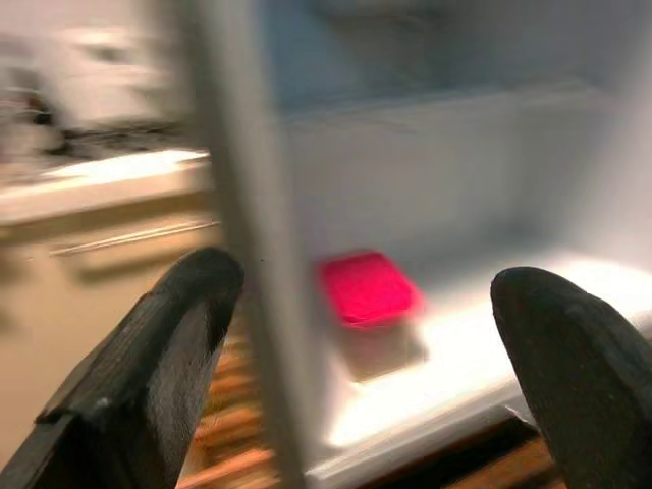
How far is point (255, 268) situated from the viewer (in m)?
0.21

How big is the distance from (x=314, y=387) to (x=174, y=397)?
0.20 meters

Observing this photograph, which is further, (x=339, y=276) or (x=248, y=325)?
(x=339, y=276)

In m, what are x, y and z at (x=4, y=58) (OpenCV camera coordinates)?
(-0.674, -0.386, 0.856)

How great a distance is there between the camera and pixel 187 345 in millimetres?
71

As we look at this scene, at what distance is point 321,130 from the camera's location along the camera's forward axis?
0.38 metres

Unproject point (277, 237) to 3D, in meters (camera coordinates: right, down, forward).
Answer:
(-0.026, -0.003, 0.210)

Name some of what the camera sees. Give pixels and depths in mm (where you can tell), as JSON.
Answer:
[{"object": "blurred beige counter", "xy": [103, 182], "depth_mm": 546}, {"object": "pink-lidded container", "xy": [367, 291], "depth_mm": 311}, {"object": "open fridge", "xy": [428, 182]}, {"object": "bright white fridge floor", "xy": [479, 346]}]

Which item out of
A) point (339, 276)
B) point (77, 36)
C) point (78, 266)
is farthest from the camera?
point (77, 36)

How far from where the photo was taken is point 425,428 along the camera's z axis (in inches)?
11.63

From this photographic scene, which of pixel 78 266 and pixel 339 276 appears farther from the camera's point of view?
pixel 78 266

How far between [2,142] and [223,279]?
1.05m

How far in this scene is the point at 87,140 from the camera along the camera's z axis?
84.5cm

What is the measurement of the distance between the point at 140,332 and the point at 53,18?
3.554ft

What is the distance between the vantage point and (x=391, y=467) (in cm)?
28.4

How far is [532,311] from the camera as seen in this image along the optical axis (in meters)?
0.08

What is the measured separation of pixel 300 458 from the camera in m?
0.26

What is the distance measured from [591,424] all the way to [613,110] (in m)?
0.40
